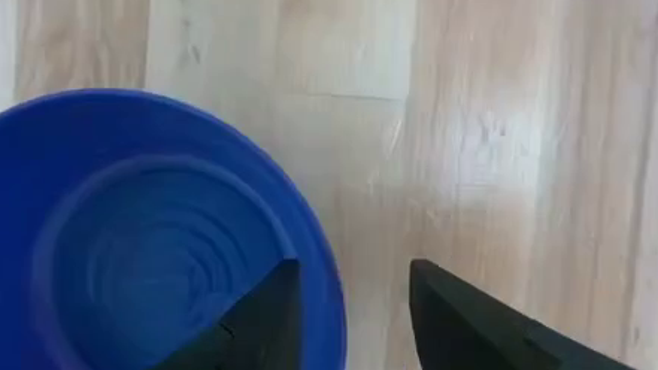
> How distant is the point at (324, 36) from the point at (106, 261)?
a) 105 mm
b) 55 mm
c) 200 mm
d) 29 mm
a) 105 mm
> Camera distance of the point at (324, 36)?
a) 38 mm
b) 317 mm
c) 77 mm
d) 156 mm
d) 156 mm
> Can you tell how far the point at (106, 261) is from the camera?
a) 161 mm
b) 326 mm
c) 39 mm
d) 80 mm
a) 161 mm
> Let me know the depth of the point at (9, 261).
a) 150 mm
b) 241 mm
a) 150 mm
> Tell me how far into the scene the point at (340, 275) sits, measured from the camera.
a) 86 mm
b) 159 mm
b) 159 mm
> Quick one: depth of the point at (173, 85)?
a) 242 mm
b) 372 mm
c) 572 mm
d) 158 mm
d) 158 mm
> How distant is the point at (340, 275) from the point at (302, 36)?
a) 301 mm
b) 154 mm
c) 78 mm
d) 591 mm
c) 78 mm
